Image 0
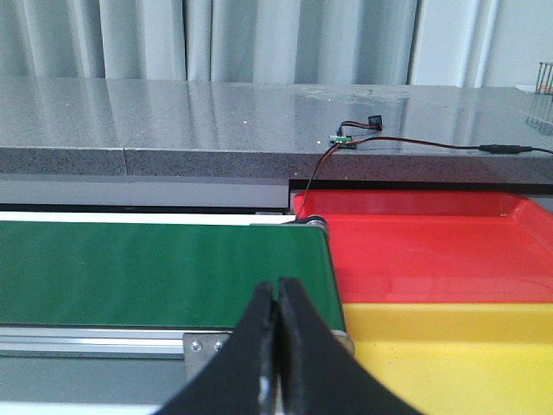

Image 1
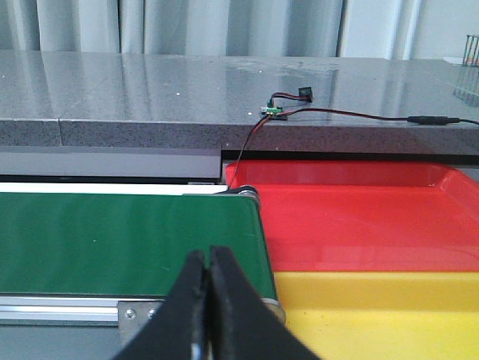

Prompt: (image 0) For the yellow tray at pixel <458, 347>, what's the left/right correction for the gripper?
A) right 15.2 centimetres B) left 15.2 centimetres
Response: A) right 15.2 centimetres

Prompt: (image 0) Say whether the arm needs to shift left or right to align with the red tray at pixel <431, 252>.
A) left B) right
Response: B) right

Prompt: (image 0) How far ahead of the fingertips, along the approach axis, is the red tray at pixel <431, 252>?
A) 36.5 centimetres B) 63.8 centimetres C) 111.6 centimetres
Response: A) 36.5 centimetres

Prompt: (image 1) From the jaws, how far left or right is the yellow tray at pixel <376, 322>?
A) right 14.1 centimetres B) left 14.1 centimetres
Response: A) right 14.1 centimetres

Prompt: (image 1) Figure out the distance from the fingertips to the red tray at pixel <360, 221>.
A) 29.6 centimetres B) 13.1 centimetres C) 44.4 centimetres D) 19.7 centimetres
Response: C) 44.4 centimetres

